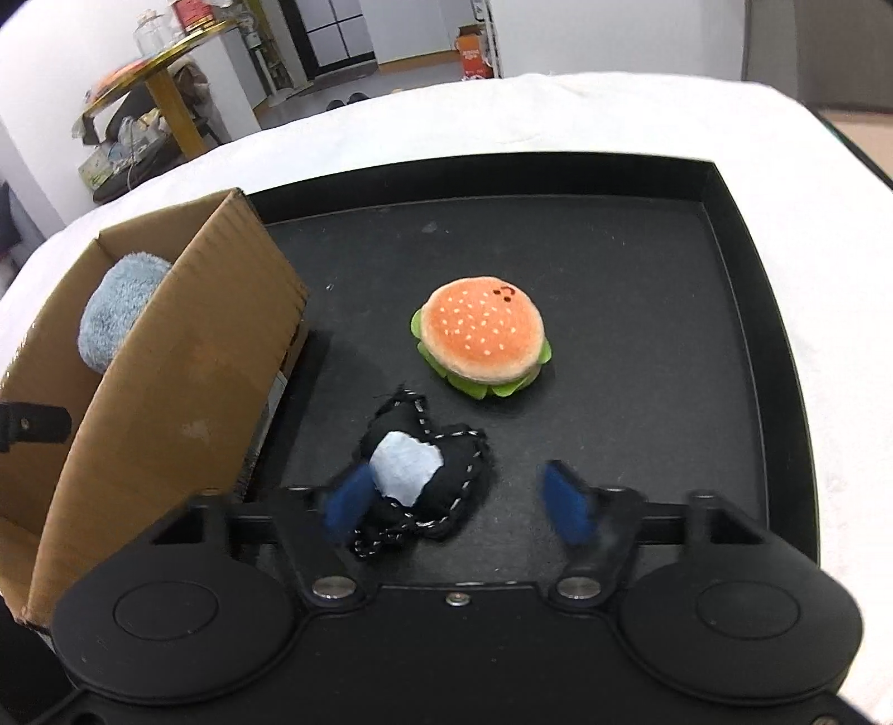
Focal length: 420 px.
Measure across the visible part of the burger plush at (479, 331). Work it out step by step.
True span ≈ 5.9 cm
Edge pixels: (437, 289), (530, 382)
Span in the image = sqrt((530 - 437)^2 + (382 - 289)^2) = 132 px
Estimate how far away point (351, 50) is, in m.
2.325
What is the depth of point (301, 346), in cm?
21.2
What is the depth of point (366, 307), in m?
0.230
